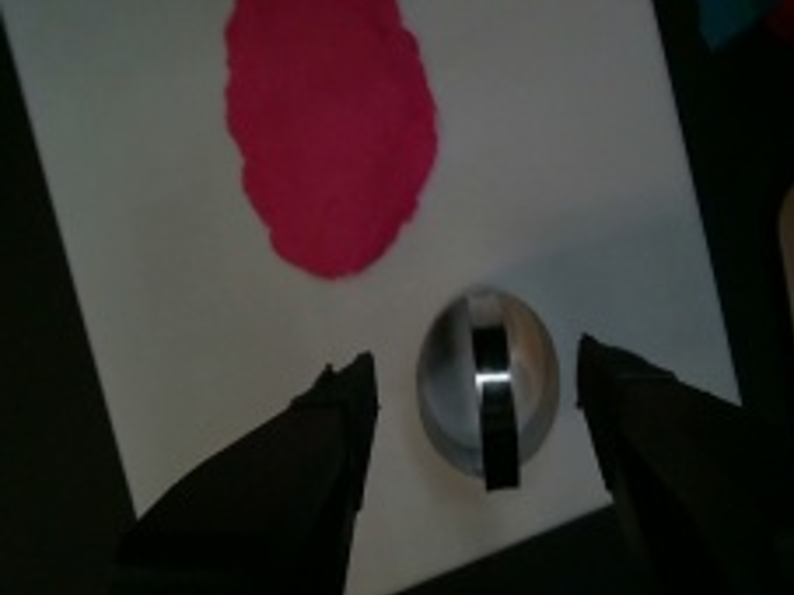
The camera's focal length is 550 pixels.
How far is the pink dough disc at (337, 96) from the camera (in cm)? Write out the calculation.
Real size ≈ 8.8 cm
Edge pixels: (228, 124), (425, 75)
Size in pixels = √((425 − 228)² + (124 − 75)²) = 203 px
Distance = focal length × real size / size in pixels = 550 × 8.8 / 203 = 23.8 cm
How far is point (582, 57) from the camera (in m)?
0.243
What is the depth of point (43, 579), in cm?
24.7
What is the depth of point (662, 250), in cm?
24.8
